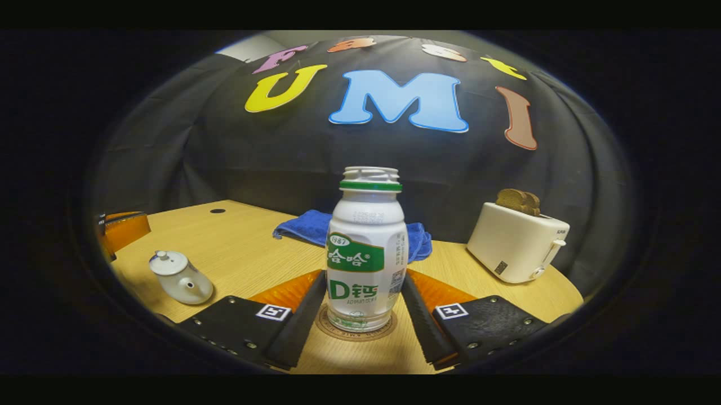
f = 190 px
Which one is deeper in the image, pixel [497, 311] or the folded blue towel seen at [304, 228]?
I'd go with the folded blue towel seen at [304, 228].

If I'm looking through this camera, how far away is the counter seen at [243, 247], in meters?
It's about 0.31 m away.

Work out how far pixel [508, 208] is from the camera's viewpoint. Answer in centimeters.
Maybe 26 cm.

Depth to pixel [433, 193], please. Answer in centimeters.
Depth: 45 cm.

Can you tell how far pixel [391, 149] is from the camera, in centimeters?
Approximately 45 cm.

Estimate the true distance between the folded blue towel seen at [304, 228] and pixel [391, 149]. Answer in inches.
About 12 in.

